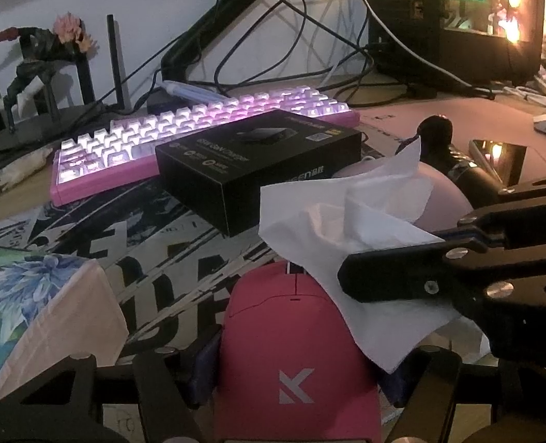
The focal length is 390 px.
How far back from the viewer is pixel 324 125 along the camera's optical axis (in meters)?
0.31

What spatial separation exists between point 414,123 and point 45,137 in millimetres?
476

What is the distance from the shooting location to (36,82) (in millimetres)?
452

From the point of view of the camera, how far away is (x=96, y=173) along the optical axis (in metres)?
0.31

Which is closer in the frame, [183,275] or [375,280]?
[375,280]

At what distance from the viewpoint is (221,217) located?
0.24 metres

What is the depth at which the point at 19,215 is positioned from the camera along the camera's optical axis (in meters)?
0.30

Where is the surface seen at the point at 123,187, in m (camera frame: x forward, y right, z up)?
(0.319, -0.131, 0.031)

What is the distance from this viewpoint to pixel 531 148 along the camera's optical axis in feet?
1.19

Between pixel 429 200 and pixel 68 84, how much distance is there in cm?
58.9

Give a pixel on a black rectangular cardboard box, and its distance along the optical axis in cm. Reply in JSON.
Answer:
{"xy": [259, 167], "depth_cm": 24.5}

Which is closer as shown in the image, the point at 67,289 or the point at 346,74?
the point at 67,289

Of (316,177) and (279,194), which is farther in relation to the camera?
(316,177)

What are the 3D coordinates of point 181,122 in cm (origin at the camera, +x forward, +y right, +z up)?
(38.6, -9.6, 10.4)

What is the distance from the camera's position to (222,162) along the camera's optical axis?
0.832ft

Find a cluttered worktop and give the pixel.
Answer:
(453, 117)

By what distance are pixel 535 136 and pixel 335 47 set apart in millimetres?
430

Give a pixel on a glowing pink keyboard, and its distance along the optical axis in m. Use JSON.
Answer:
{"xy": [170, 124], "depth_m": 0.381}

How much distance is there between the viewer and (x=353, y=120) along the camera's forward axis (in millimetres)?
404

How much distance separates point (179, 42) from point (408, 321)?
1.937 ft
